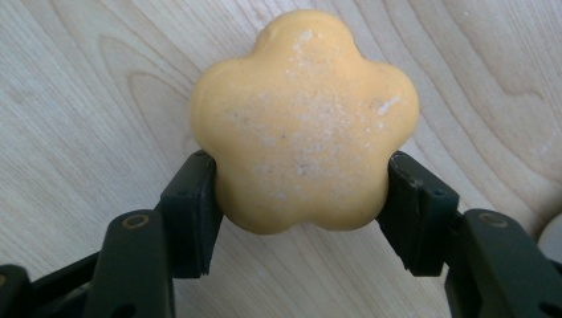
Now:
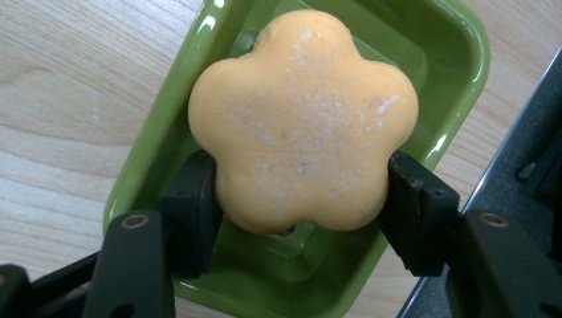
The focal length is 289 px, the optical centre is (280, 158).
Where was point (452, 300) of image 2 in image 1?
on the gripper
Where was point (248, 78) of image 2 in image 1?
moved
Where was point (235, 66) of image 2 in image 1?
moved
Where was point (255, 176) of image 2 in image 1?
moved
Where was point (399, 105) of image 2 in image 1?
moved
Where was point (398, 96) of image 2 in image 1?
moved
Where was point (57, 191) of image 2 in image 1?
[481, 186]
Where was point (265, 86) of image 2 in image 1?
moved
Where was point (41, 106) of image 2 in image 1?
[518, 115]
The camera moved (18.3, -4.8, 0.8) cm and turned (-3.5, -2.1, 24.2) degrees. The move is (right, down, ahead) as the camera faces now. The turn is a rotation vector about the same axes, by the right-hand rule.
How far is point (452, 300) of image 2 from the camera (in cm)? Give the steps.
Same point in image 1: it moves with the camera, so can't triangulate
Depth by eye ≈ 6.9 cm
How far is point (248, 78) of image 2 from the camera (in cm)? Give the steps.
Same point in image 1: it moved, so can't triangulate
Depth by eye ≈ 7.0 cm
